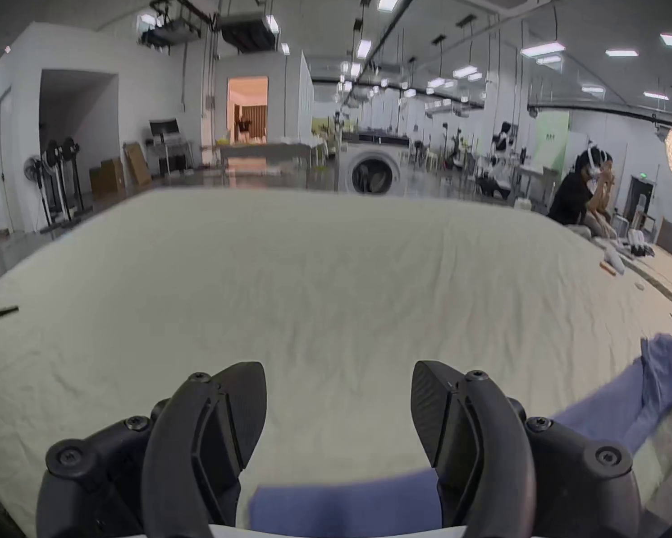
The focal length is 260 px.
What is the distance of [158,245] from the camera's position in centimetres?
49.5

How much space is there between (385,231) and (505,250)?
13.21 inches

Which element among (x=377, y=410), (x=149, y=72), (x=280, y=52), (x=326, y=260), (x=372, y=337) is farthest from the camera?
(x=280, y=52)

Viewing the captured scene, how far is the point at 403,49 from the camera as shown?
19.826 feet

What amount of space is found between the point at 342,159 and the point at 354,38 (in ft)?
25.171

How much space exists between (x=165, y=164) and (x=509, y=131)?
7.207 meters

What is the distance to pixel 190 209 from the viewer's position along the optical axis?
2.414 feet

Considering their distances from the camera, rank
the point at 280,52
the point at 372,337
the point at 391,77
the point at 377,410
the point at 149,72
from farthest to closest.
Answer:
the point at 391,77, the point at 280,52, the point at 149,72, the point at 372,337, the point at 377,410

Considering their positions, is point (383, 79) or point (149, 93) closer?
point (149, 93)

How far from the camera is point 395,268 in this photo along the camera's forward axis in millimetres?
478

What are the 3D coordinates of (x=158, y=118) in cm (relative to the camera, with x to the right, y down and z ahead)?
(-406.0, -332.5, 420.0)

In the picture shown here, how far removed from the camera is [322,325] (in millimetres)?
337

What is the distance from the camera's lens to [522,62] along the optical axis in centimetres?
412.4

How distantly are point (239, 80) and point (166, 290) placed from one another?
7312 mm

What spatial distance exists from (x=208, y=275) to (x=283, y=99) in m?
6.756

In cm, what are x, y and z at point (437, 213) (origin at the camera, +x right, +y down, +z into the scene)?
(35.1, -18.8, 82.3)

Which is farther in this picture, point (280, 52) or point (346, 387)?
point (280, 52)

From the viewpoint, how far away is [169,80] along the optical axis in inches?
160.45

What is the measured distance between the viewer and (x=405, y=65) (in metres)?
6.336

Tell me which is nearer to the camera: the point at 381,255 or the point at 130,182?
the point at 381,255

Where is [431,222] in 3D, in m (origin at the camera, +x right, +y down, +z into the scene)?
(0.289, -0.138, 0.729)

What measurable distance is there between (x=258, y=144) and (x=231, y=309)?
174.5 cm

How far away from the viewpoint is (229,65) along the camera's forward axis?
4810mm
